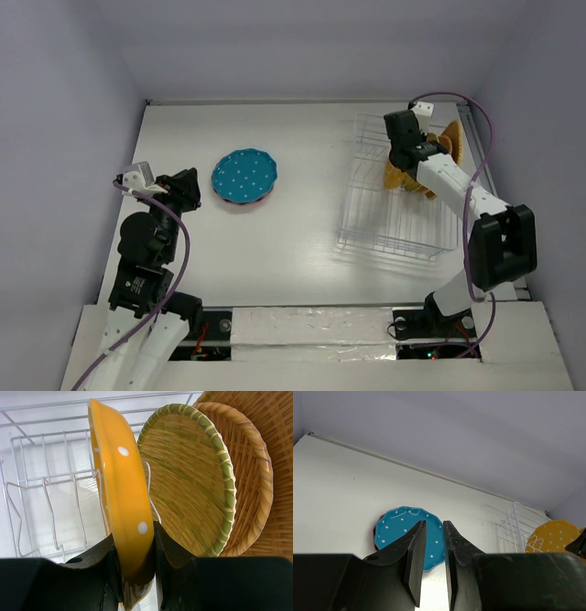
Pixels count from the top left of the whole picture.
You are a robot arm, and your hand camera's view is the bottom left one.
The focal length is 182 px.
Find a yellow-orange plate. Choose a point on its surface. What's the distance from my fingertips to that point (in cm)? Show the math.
Where the fingertips would meet: pixel (140, 525), depth ~ 14.9 cm
Yellow-orange plate: pixel (121, 482), depth ~ 10.0 cm
Ahead = object depth - fingertip depth = 10.0 - 14.9 = -4.9 cm
Right of the fingertips ~ -0.9 cm
Down from the fingertips ~ -3.0 cm
Distance = sqrt(ahead**2 + right**2 + down**2) = sqrt((-4.9)**2 + (-0.9)**2 + (-3.0)**2) = 5.8 cm
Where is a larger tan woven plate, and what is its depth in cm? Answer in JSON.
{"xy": [254, 482], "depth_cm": 15.4}
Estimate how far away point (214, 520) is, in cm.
14.7
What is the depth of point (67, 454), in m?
0.288
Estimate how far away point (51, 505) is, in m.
0.279
